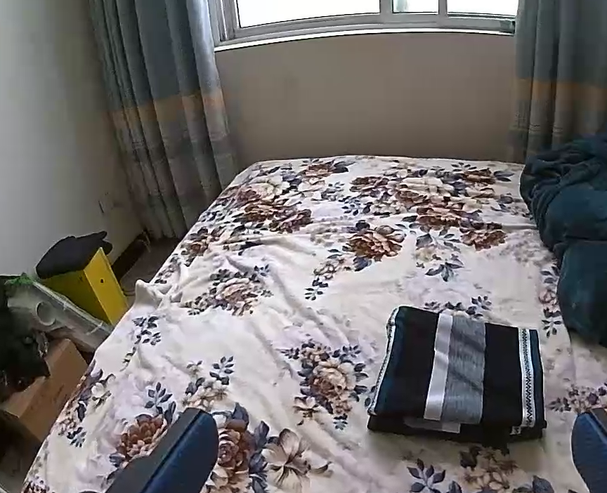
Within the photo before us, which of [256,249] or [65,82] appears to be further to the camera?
[65,82]

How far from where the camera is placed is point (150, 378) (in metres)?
0.91

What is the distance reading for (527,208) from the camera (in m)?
1.17

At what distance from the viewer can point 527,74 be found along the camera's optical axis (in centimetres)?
135.3

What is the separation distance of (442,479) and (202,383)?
0.53m

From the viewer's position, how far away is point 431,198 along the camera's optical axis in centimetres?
131.8

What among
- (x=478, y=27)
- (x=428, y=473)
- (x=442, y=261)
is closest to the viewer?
(x=428, y=473)

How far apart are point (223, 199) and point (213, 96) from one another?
0.56 meters

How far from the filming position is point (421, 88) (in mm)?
1625

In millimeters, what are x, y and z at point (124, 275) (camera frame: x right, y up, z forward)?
(-987, -137, 2192)

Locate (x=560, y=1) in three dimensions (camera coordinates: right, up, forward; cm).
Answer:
(85.1, 92.0, 114.6)

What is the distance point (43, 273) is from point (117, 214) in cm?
70.7

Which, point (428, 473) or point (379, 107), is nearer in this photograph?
point (428, 473)

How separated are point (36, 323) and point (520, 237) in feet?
5.46

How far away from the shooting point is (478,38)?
1.43 m

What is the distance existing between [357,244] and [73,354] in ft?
3.90

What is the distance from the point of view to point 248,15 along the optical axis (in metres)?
1.87

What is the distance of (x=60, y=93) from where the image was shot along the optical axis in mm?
1760

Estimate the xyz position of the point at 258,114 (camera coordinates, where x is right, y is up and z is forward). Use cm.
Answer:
(-22.8, 62.0, 195.8)

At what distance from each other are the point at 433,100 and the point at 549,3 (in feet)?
2.08

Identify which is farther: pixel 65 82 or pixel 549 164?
pixel 65 82

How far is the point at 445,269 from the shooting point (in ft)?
3.40

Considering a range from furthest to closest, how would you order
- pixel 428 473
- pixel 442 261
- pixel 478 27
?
pixel 478 27 > pixel 442 261 > pixel 428 473
